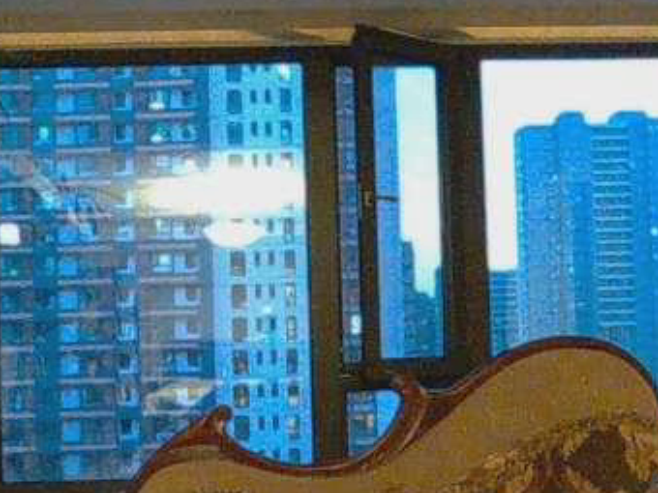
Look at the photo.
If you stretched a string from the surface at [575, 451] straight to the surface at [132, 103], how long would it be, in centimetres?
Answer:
around 184.7 centimetres
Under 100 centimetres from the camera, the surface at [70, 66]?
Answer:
no
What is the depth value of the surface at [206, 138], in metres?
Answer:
around 2.775 metres
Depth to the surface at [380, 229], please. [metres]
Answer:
around 2.796 metres
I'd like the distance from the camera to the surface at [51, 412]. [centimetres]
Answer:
around 256.2 centimetres
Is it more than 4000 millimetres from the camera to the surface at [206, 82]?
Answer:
no
